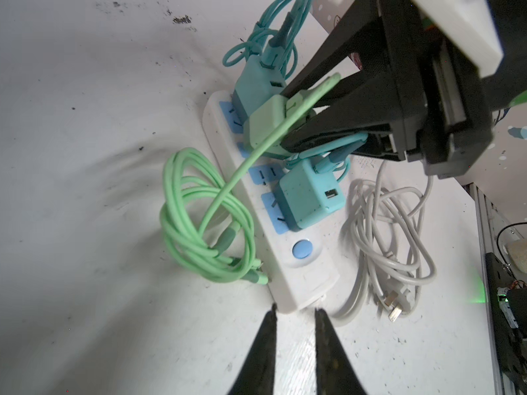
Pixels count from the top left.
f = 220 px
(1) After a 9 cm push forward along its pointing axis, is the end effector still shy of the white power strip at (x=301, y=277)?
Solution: Nope
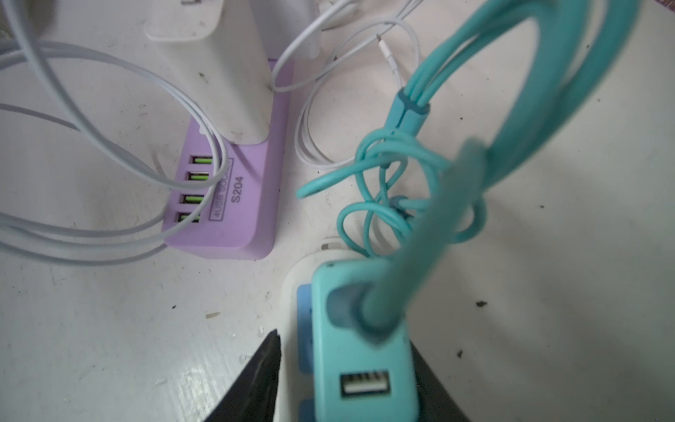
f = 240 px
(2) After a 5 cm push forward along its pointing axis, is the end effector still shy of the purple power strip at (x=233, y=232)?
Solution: Nope
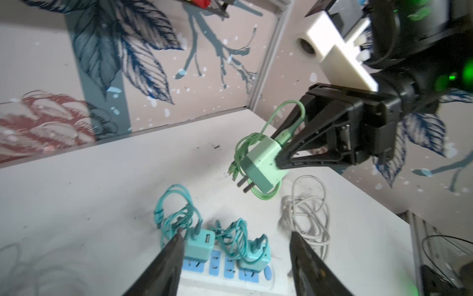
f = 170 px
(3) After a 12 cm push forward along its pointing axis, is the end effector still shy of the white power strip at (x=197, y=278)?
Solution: Nope
